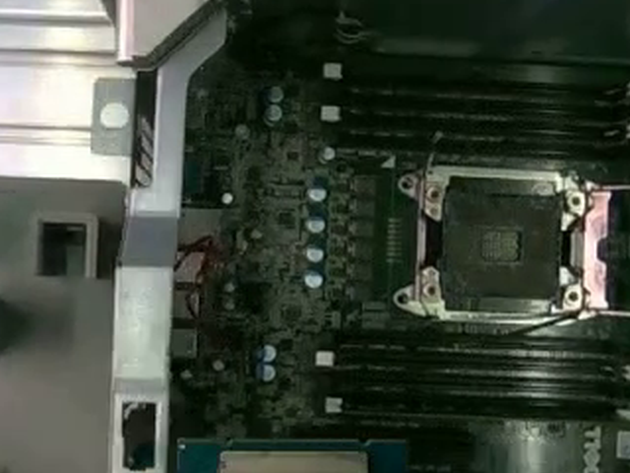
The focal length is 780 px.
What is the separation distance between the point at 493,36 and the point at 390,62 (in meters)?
0.05

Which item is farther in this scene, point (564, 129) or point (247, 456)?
point (564, 129)

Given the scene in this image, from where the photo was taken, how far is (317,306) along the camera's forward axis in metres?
0.38

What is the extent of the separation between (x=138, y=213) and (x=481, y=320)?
207mm

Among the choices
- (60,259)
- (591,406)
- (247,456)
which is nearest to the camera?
(247,456)

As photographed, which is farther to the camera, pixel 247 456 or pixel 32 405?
pixel 32 405

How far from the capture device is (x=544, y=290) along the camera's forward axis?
0.39 metres

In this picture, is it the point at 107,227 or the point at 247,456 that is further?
the point at 107,227

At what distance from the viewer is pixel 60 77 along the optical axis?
39.0 cm

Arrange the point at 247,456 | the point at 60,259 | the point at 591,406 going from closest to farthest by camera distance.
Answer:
the point at 247,456 → the point at 60,259 → the point at 591,406

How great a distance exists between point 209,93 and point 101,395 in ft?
0.52

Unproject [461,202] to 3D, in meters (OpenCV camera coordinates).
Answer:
(0.071, -0.017, 0.388)

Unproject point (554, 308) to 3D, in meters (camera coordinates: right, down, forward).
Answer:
(0.116, 0.035, 0.392)

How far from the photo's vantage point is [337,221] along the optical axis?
38.3 cm

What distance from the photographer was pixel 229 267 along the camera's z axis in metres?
0.38

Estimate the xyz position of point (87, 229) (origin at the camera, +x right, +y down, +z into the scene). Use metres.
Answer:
(-0.104, -0.003, 0.348)

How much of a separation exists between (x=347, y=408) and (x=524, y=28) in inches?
7.55

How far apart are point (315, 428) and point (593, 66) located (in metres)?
0.23

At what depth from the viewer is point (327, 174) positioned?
38.4cm

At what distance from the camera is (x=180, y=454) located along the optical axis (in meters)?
0.14

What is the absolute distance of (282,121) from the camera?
0.38 m

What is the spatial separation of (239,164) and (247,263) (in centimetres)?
4.8

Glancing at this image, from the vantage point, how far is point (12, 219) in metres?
0.38
